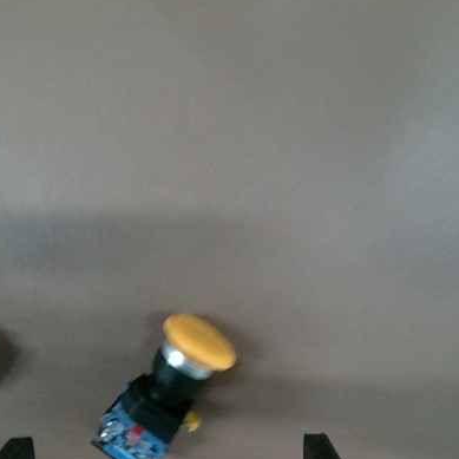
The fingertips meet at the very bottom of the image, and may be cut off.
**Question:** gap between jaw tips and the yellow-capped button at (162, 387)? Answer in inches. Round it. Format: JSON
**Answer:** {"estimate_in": 2}

